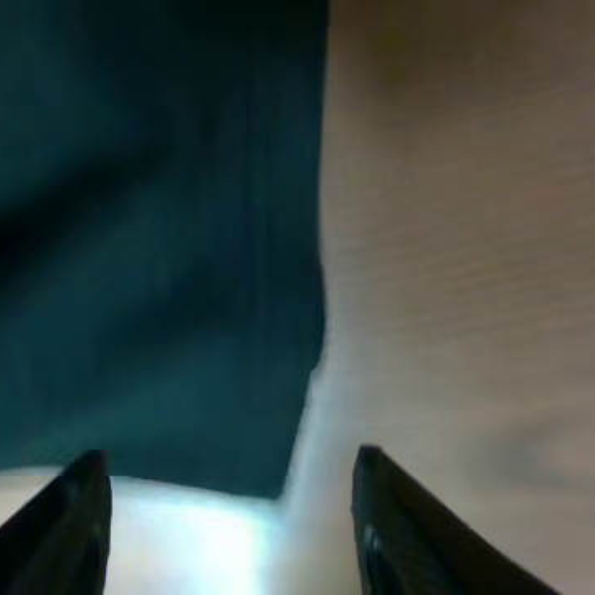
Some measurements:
Are my finger tips less than 2 in off from the black hem located at (x=200, y=430)?
no
